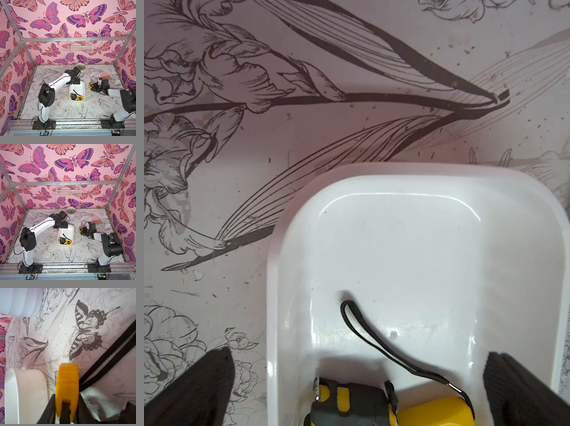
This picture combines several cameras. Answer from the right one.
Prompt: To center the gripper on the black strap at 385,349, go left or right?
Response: right

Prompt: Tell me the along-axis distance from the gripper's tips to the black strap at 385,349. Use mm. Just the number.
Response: 84

